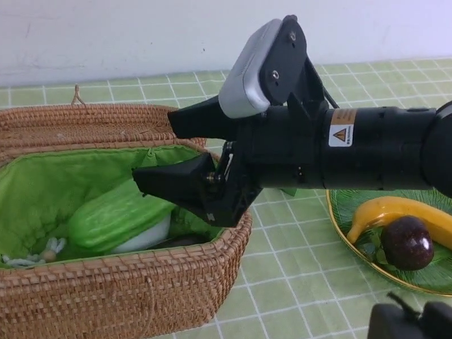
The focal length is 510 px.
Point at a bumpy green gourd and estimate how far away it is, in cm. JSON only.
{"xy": [121, 214], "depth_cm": 50.9}
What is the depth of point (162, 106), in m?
0.680
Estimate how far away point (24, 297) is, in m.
0.403
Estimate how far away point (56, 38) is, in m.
0.727
